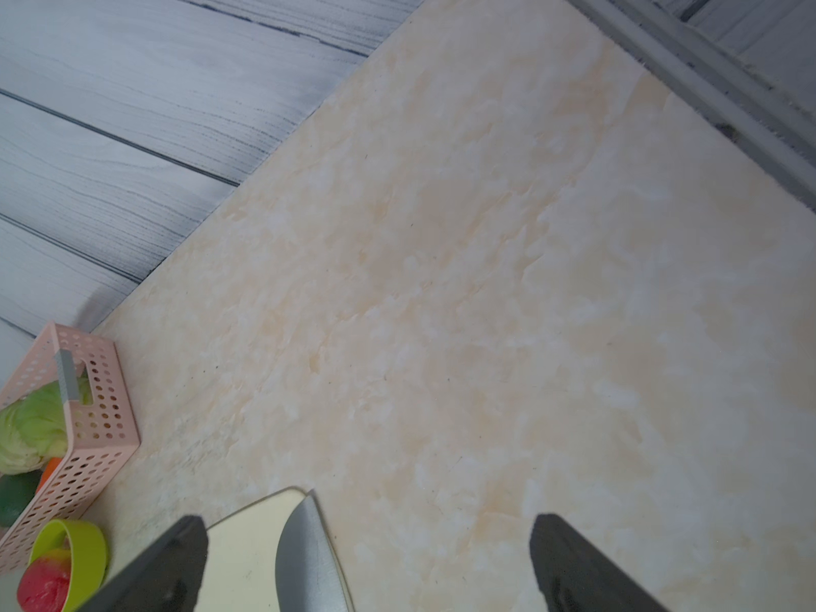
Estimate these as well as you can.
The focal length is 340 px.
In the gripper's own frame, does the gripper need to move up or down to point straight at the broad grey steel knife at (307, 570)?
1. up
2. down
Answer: 2
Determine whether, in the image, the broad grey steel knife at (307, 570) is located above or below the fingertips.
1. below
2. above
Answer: 1
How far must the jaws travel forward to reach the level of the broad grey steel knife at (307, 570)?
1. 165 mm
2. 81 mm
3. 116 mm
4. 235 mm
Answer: 3
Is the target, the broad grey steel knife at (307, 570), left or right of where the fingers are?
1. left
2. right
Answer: 1
